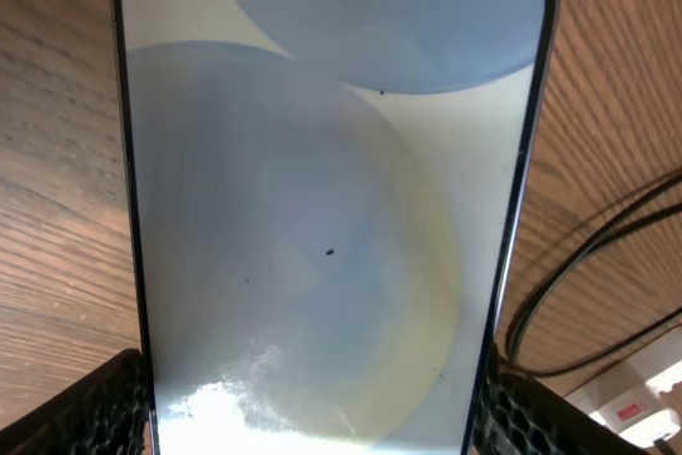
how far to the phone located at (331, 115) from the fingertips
2.3 in.

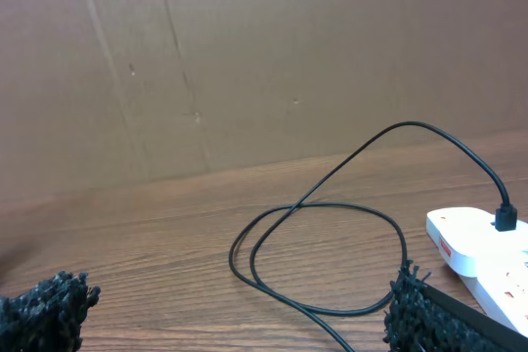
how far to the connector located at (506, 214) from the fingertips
11.1 in.

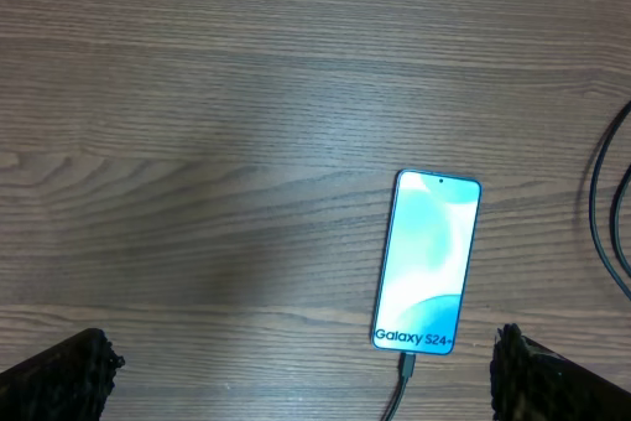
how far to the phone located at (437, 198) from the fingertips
10.8 in.

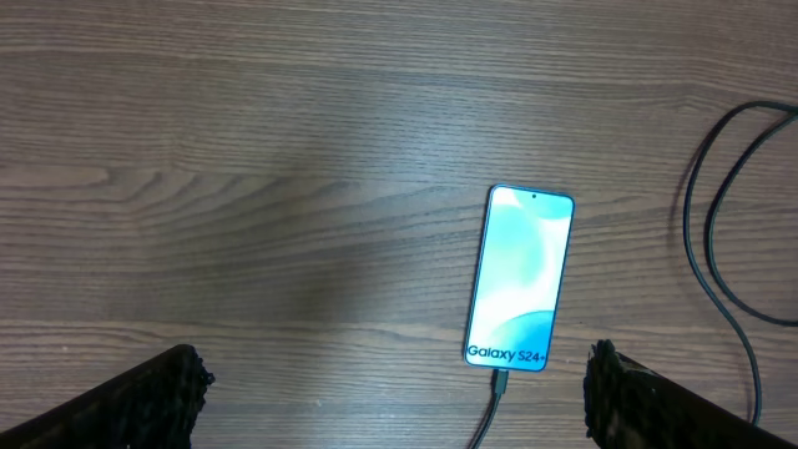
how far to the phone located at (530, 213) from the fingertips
10.8 in.

